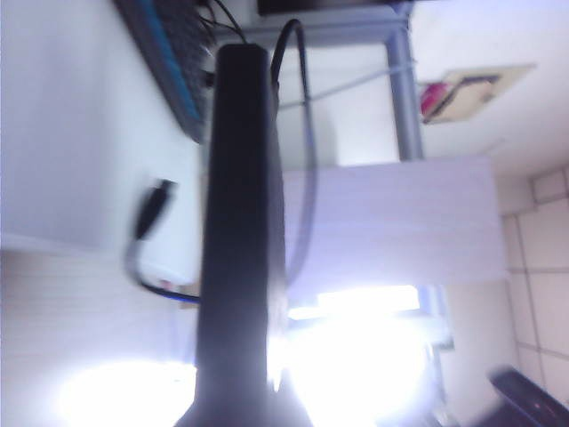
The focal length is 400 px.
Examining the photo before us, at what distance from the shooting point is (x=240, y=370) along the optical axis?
6.9 cm

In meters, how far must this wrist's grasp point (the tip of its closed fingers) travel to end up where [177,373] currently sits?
0.514

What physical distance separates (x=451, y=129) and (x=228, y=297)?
165.2 centimetres

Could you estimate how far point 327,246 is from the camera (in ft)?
1.970

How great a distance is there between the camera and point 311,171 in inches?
24.20

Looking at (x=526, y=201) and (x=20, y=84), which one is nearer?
(x=20, y=84)

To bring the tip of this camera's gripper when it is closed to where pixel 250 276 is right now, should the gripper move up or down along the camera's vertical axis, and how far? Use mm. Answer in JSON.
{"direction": "up", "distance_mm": 26}

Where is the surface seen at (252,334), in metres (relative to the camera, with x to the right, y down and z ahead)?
(-0.007, 0.021, 0.071)

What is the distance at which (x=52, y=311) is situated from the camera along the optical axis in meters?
0.263

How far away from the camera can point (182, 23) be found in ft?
1.135

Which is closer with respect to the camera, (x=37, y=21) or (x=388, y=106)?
(x=37, y=21)

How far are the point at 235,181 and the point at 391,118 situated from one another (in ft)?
2.374

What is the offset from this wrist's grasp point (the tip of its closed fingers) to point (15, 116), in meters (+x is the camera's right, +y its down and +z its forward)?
(-0.088, -0.072, 0.047)

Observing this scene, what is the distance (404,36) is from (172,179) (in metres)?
0.591

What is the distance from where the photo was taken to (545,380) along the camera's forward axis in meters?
2.971

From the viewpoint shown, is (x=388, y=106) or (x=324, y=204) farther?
(x=388, y=106)

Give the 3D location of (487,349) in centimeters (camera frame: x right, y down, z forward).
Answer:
(148.9, 102.5, 309.1)

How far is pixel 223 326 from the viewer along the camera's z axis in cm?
7.2

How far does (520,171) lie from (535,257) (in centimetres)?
86.3

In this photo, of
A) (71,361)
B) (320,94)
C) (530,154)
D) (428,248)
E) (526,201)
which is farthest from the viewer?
(526,201)

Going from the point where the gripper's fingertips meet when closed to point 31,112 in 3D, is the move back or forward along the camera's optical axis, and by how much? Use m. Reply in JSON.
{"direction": "forward", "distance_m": 0.057}

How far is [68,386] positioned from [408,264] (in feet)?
1.523

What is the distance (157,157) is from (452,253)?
1.526ft

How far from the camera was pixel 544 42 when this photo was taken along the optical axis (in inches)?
39.28

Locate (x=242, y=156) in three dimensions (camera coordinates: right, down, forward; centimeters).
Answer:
(-1.0, -1.2, 8.5)

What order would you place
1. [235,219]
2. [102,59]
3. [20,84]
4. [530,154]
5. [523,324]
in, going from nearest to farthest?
[235,219] → [20,84] → [102,59] → [530,154] → [523,324]

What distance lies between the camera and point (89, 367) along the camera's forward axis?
0.308m
